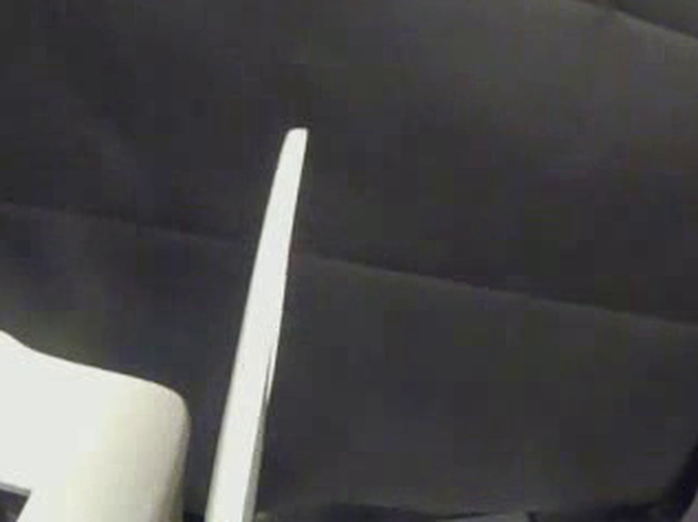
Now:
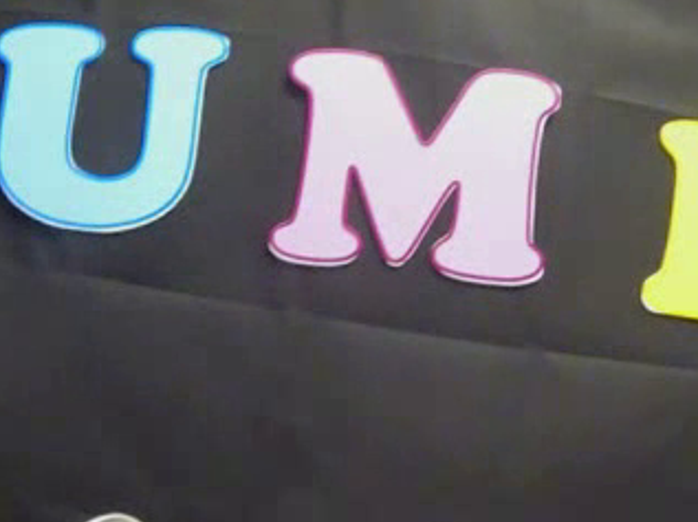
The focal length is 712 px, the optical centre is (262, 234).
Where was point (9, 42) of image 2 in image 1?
out of view
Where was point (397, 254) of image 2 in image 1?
out of view
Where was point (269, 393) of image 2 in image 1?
[280, 38]
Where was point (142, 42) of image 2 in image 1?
out of view
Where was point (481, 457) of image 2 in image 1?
[529, 133]
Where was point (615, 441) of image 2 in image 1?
[677, 136]
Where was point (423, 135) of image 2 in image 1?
out of view
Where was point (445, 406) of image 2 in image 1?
[493, 65]
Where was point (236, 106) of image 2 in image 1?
out of view
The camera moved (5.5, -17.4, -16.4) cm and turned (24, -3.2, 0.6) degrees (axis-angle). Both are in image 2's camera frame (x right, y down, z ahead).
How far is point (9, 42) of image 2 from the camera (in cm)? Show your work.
In image 1: out of view, so can't triangulate
Depth ≈ 102.5 cm
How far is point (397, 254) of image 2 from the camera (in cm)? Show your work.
In image 1: out of view, so can't triangulate
Depth ≈ 95.9 cm
